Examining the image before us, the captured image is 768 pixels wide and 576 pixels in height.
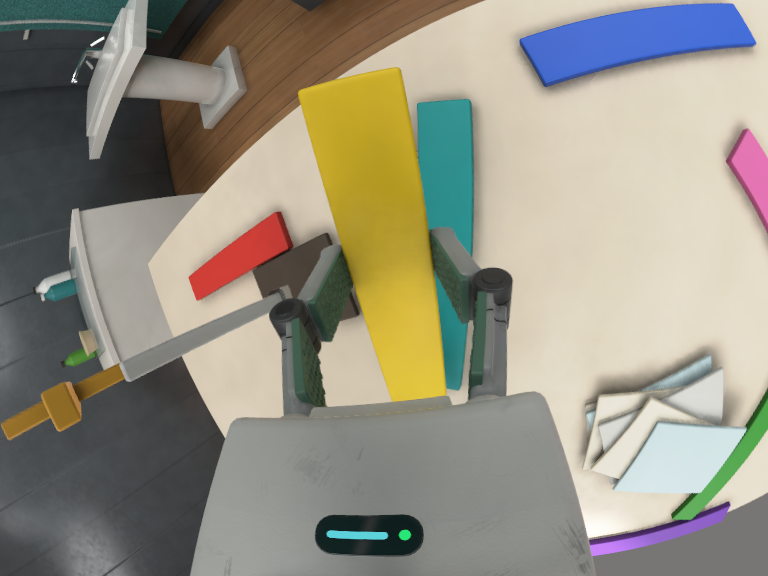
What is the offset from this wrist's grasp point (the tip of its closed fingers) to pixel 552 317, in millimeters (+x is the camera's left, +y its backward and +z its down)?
(-139, -70, 37)

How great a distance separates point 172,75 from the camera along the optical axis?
0.92m

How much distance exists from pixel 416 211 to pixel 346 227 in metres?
0.04

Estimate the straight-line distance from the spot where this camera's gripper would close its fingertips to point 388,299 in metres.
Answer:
0.02

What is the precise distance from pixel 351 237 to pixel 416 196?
38 millimetres

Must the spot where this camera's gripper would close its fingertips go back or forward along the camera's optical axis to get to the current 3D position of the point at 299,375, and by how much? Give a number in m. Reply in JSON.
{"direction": "back", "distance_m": 0.066}

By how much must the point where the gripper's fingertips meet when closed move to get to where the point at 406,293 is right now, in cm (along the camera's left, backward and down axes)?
(-0.9, -1.1, 1.5)

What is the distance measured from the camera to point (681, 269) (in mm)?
163

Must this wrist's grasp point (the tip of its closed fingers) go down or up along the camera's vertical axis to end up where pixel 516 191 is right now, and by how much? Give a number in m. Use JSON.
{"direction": "up", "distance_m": 0.064}

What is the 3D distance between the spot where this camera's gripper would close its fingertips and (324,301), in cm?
4.4

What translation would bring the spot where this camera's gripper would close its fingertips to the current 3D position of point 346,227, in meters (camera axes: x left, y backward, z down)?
(0.021, 0.013, -0.017)

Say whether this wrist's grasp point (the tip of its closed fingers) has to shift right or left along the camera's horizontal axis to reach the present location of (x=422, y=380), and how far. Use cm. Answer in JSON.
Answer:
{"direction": "right", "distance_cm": 2.5}

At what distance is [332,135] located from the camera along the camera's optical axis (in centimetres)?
11.9

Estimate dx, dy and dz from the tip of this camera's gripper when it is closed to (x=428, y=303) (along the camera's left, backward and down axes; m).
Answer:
(-0.022, -0.015, 0.021)

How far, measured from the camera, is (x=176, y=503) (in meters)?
1.16

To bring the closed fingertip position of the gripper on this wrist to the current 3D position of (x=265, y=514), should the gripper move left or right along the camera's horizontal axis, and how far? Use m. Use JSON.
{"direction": "left", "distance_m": 0.026}

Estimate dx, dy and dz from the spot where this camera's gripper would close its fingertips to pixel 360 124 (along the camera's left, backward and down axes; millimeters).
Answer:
(13, 42, -57)

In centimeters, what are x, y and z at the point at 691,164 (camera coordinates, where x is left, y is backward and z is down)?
(-24.5, -13.6, -9.8)

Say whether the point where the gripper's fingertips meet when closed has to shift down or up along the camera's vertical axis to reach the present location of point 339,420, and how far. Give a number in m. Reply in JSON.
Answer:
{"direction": "down", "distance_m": 0.041}

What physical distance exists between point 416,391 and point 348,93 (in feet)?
0.67
